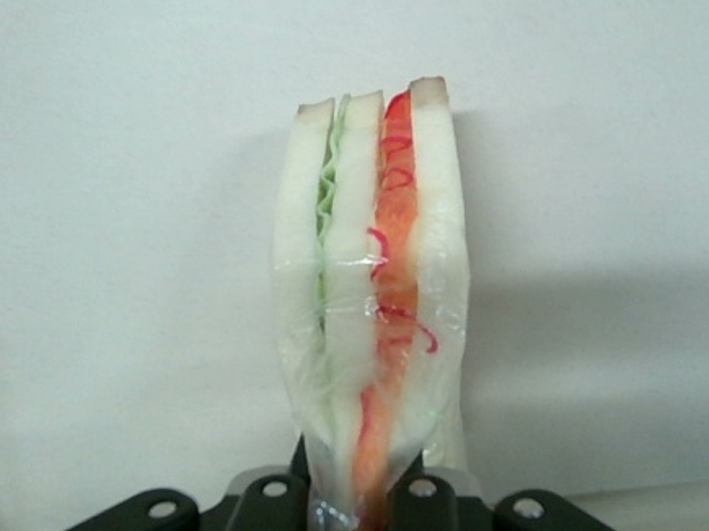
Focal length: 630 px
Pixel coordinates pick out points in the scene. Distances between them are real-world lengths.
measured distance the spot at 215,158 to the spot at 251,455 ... 4.4 in
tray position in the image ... no tray visible
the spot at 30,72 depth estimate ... 9.1 in
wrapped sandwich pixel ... 374,280
